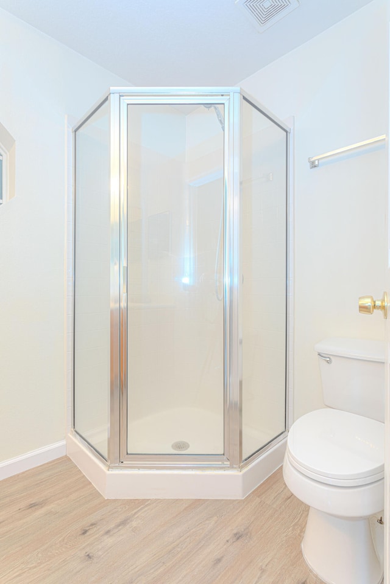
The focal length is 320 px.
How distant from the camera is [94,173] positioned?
1.77 m

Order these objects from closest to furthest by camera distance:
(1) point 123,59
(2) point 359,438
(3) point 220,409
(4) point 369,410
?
(2) point 359,438, (4) point 369,410, (3) point 220,409, (1) point 123,59

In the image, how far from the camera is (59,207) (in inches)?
75.4

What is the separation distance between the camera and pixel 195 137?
1.83 metres

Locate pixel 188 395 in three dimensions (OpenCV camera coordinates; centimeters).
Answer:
(-4, 66, 200)

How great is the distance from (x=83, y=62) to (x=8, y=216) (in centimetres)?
112

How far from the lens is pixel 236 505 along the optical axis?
58.5 inches

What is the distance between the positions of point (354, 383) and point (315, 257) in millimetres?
729

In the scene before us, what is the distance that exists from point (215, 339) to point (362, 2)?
6.31ft

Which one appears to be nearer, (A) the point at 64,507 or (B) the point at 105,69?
(A) the point at 64,507

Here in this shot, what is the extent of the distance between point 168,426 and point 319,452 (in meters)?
0.97

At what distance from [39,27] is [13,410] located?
2132 mm

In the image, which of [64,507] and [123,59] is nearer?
[64,507]

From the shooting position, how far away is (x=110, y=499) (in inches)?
60.2

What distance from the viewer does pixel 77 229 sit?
6.32ft

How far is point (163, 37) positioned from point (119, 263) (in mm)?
1370

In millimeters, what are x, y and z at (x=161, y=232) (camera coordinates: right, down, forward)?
(-207, -363, 1931)

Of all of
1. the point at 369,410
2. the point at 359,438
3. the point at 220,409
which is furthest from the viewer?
the point at 220,409

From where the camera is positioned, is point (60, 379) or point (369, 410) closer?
point (369, 410)

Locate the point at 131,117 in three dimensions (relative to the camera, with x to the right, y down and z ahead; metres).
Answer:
(-0.32, -0.90, 1.63)

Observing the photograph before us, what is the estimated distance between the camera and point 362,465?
1033mm

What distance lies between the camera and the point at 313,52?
6.00 feet

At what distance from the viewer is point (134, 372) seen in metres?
1.76
